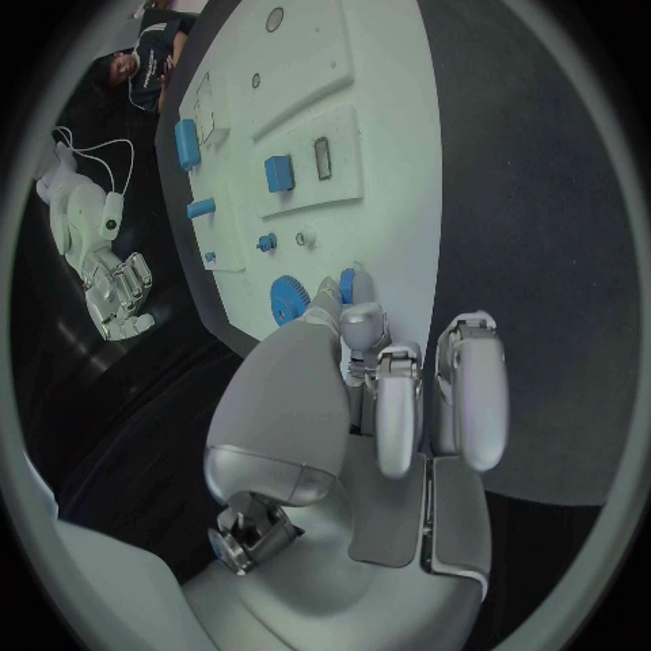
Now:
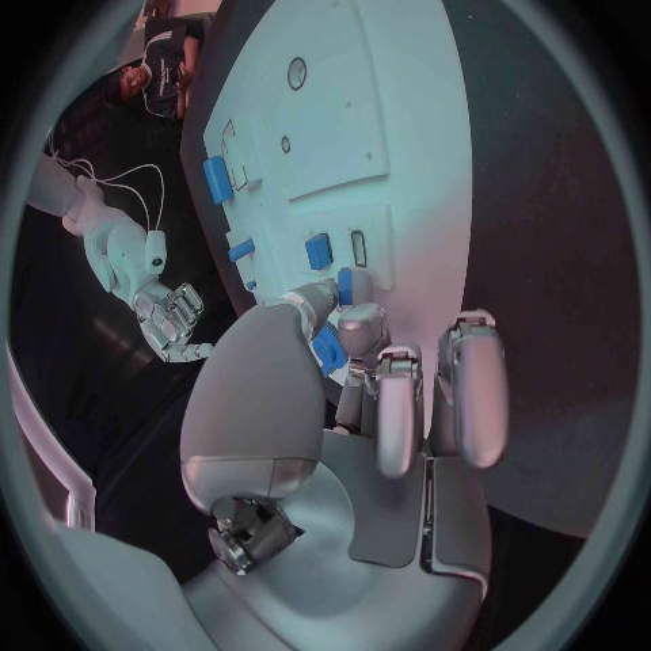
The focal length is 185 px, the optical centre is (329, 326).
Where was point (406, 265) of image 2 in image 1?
[374, 166]
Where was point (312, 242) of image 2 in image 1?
[273, 159]
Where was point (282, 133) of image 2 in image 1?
[254, 71]
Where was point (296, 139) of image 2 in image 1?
[266, 72]
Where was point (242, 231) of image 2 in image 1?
[204, 193]
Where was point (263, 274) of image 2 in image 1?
[222, 237]
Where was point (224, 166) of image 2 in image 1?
[194, 127]
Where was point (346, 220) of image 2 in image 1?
[310, 131]
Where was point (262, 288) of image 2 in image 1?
[220, 256]
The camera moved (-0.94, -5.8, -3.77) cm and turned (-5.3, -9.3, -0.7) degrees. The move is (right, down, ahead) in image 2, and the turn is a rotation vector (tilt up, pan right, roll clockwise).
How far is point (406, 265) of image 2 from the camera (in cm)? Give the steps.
In image 1: (374, 166)
Lens distortion: too large to triangulate
Depth ≈ 12.7 cm
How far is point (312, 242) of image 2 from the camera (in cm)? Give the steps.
In image 1: (273, 159)
Lens distortion: too large to triangulate
Depth ≈ 14.8 cm
